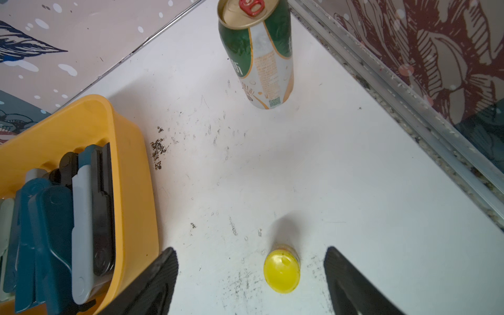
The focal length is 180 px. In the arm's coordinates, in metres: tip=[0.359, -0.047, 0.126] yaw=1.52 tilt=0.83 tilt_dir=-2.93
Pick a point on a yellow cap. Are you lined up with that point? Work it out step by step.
Yellow cap: pixel (281, 268)
Where the gripper would land if lowered straight down: (280, 238)
Offset right in the picture ≈ 0.004 m
Offset up in the picture ≈ -0.021 m
Picture right, in the arm's axes = (cos(yaw), sin(yaw)) = (cos(1.52), sin(1.52)) = (0.051, 0.999)
Picture up, in the arm's axes = (-sin(yaw), cos(yaw)) = (-0.999, 0.051)
Move = offset right · picture right + offset up · picture up = 0.004 · (0.051, 0.999) + (-0.021) · (-0.999, 0.051) = (0.021, 0.003) m
Goal = tip + move = (0.359, -0.047) + (0.021, 0.003) = (0.380, -0.044) m
Length of the move = √(0.021² + 0.003²) = 0.021 m
Lined up (within 0.02 m)? 0.021 ≥ 0.02, so no
